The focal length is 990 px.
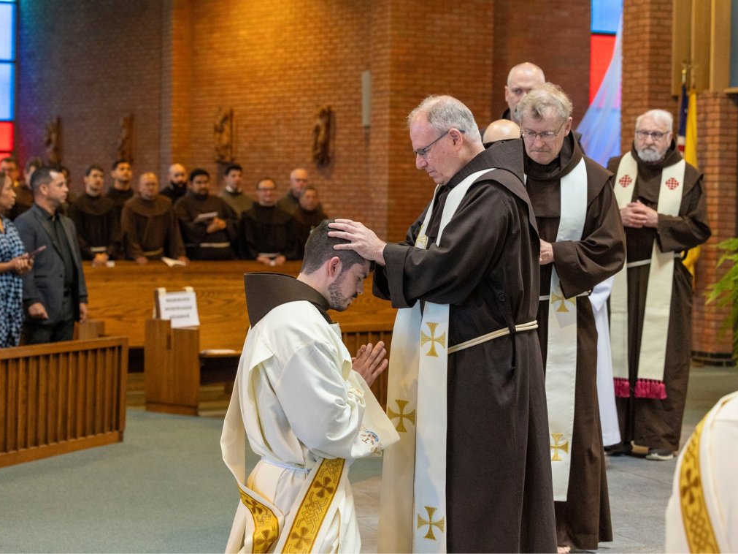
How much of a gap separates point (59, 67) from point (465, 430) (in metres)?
16.5

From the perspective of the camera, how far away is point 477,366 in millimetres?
3127

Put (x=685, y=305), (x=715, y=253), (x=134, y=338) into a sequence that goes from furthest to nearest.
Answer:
1. (x=715, y=253)
2. (x=134, y=338)
3. (x=685, y=305)

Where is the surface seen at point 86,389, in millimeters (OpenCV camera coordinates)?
(-1771, 707, 6287)

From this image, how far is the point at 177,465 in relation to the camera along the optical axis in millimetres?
5942

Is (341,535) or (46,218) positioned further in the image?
(46,218)

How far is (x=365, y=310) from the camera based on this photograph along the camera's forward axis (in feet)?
28.9

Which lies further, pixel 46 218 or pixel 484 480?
pixel 46 218

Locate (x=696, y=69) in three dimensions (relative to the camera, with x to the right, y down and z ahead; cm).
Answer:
(323, -204, 973)

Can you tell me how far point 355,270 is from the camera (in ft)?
9.81

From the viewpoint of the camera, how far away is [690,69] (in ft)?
32.0

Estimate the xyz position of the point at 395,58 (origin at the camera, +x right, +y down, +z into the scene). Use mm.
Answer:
(334, -2769, 12636)

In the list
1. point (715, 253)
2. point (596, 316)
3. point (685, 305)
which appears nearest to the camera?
point (596, 316)

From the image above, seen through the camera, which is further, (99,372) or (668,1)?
(668,1)

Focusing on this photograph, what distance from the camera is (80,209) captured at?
11237mm

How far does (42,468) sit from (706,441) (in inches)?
193

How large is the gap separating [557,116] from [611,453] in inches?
105

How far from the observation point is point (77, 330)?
27.3 feet

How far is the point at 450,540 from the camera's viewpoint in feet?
10.4

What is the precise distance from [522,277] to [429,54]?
32.6ft

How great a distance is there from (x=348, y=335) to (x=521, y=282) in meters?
4.00

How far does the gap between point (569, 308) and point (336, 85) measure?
10.2 metres

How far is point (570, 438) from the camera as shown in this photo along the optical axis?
13.4 ft
